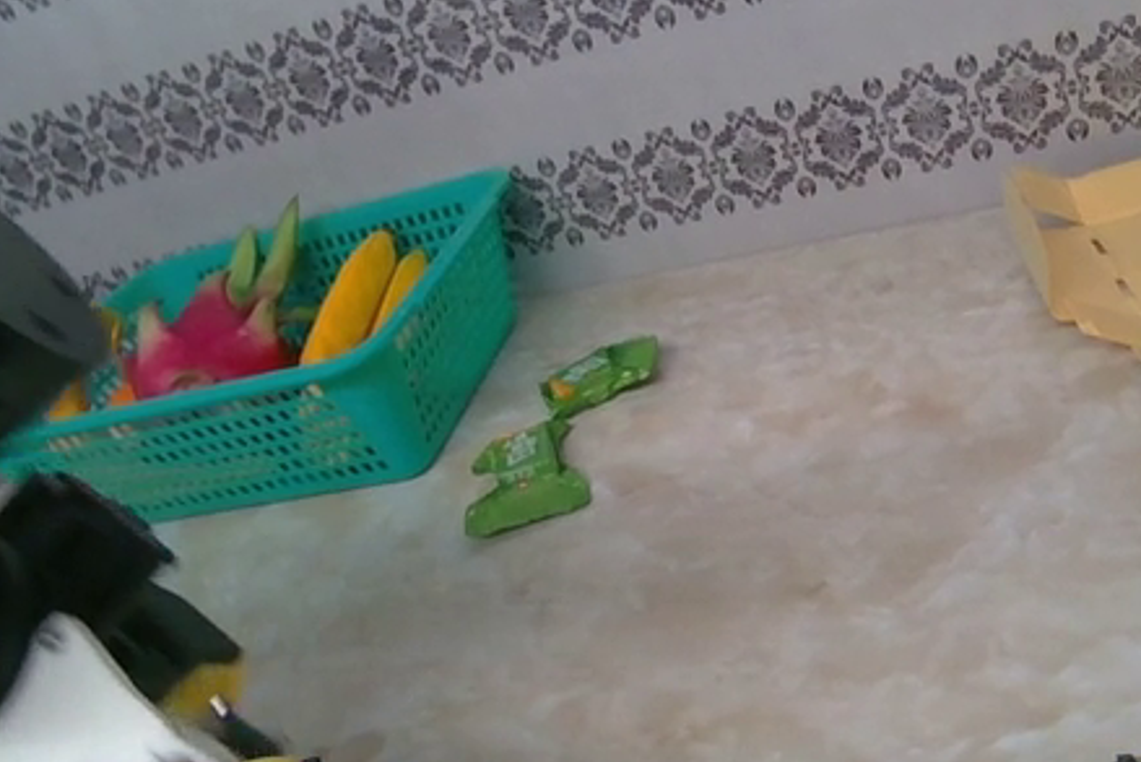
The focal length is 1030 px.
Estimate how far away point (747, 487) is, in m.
0.520
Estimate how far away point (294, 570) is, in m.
0.589
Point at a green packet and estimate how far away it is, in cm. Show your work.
Pixel: (625, 365)
Edges: (544, 402), (660, 348)
Size in the image = √((660 - 544)² + (402 - 348)²) = 128 px
Real size ≈ 7.8 cm
Depth = focal length × real size / size in the image = 1030 × 7.8 / 128 = 62.8 cm
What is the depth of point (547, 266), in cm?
78.1
